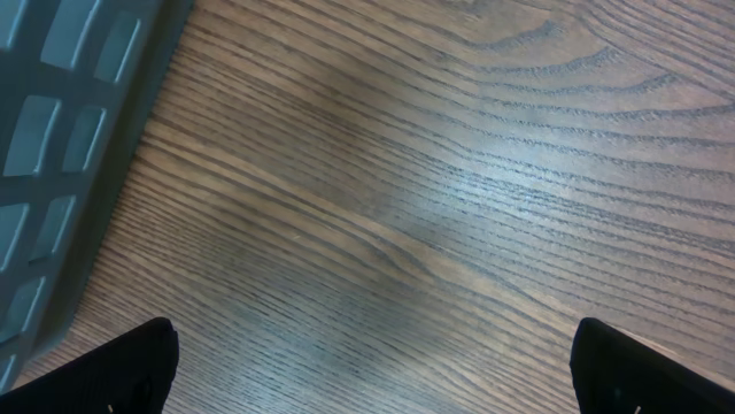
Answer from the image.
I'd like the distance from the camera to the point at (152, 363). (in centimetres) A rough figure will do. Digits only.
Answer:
8
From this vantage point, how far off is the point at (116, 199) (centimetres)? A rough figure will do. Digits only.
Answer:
19
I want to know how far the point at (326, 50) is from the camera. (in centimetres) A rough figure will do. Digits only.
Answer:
18
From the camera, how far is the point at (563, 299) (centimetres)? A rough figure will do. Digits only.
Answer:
19
